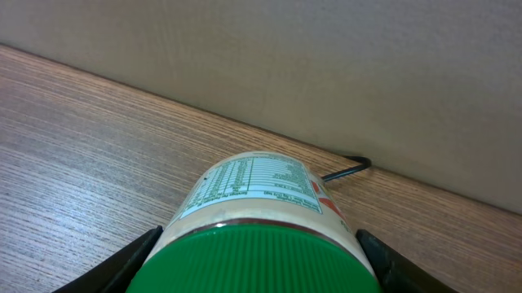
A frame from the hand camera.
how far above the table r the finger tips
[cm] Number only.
12.6
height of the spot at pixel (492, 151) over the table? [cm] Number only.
7.0
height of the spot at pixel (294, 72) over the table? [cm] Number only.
8.5
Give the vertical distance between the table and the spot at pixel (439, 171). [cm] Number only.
2.4
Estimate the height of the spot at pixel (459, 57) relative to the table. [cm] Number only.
13.2
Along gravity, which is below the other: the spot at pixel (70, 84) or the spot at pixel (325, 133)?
spot at pixel (70, 84)
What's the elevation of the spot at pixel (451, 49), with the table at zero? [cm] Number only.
13.6
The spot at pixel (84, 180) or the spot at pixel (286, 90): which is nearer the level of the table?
spot at pixel (84, 180)
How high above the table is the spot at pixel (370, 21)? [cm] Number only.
13.8
